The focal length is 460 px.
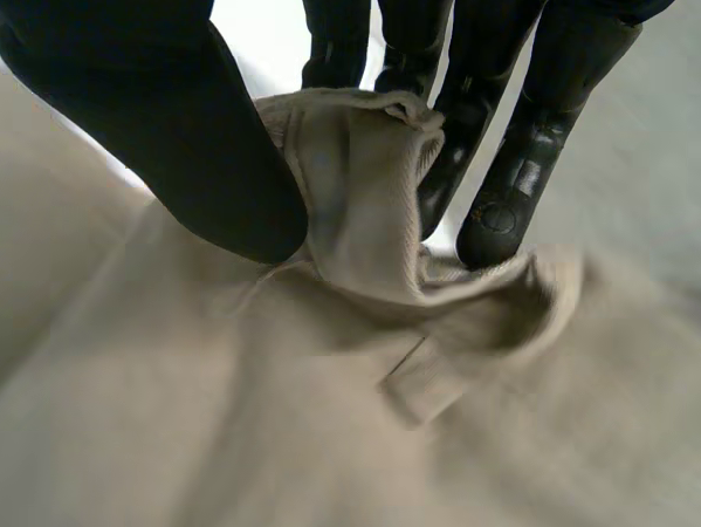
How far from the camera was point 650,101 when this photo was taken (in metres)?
0.591

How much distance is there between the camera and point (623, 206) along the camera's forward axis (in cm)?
59.8

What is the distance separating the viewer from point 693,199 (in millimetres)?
550

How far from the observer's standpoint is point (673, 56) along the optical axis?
0.580 m

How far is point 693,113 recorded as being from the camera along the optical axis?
0.560 metres

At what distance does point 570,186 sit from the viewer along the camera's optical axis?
64.3 cm

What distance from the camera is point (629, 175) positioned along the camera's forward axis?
59.7cm

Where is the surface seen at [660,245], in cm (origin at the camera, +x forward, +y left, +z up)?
(56.7, -38.2, 2.2)

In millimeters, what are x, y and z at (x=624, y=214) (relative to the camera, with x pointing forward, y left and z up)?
(596, -355, 63)

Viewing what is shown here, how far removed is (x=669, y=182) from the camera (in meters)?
0.567

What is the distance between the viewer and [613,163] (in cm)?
61.1

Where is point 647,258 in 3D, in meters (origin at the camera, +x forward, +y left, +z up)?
(0.574, -0.370, 0.007)
